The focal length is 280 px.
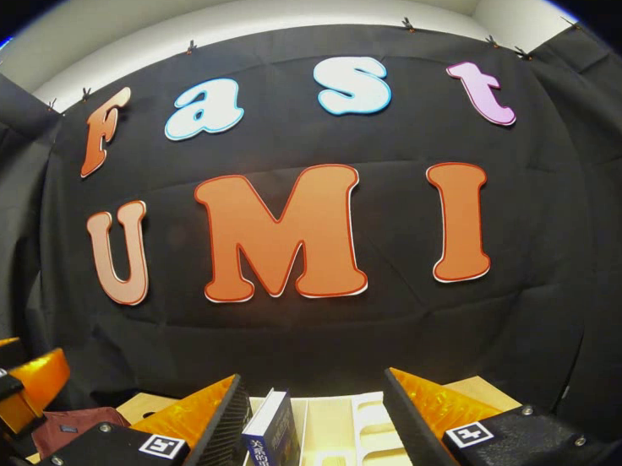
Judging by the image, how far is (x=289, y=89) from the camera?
608mm

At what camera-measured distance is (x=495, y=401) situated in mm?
453

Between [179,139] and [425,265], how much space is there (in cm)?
68.4

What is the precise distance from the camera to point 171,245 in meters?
0.585

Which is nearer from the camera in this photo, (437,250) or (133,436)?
(133,436)

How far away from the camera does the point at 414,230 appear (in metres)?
0.535

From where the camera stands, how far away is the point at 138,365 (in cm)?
61.3

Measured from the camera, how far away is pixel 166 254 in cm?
58.6

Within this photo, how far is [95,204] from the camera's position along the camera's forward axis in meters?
0.622

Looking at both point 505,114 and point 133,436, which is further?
point 505,114

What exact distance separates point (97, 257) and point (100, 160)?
13.49 inches

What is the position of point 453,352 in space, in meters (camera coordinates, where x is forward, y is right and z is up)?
(0.584, 0.380, -0.345)

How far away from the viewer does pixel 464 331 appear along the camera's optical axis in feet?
1.851

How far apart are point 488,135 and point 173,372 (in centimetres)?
111.0

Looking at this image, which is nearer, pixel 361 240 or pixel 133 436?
pixel 133 436

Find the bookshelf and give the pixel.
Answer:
(380, 462)

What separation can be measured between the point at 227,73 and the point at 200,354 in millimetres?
891

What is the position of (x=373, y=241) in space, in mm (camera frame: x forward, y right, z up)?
(539, 125, -19)
